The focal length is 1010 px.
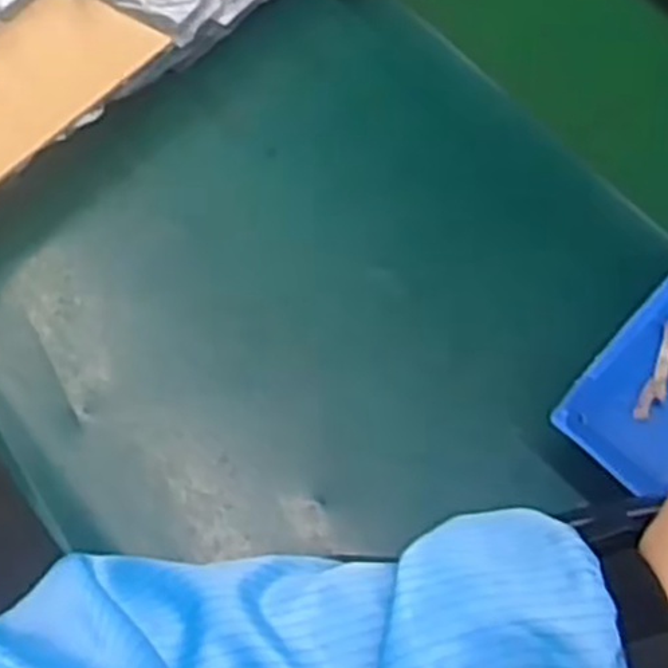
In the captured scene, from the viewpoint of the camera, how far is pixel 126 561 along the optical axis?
0.429 metres

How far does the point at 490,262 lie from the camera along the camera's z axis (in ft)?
1.824

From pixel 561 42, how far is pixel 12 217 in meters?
0.362

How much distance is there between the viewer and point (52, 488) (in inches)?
19.13

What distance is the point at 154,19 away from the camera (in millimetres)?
560

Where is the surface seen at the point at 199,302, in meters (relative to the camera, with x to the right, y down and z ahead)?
(-0.074, -0.018, 0.544)

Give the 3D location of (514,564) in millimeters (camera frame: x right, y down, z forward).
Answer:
(63, 81, 366)

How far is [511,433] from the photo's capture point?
506 millimetres

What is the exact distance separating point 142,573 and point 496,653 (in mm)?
151

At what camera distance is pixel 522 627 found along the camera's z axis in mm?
349

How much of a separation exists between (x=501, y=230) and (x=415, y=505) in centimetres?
16.6

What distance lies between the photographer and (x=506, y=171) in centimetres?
57.7

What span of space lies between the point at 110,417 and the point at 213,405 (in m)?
0.052

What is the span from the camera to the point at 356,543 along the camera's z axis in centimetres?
48.0

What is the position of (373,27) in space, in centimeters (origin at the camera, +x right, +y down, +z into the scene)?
(2.4, -19.3, 62.8)

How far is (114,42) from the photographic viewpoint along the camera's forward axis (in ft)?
1.840

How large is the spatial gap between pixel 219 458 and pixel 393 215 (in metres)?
0.173

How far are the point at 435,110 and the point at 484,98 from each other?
3.1 centimetres
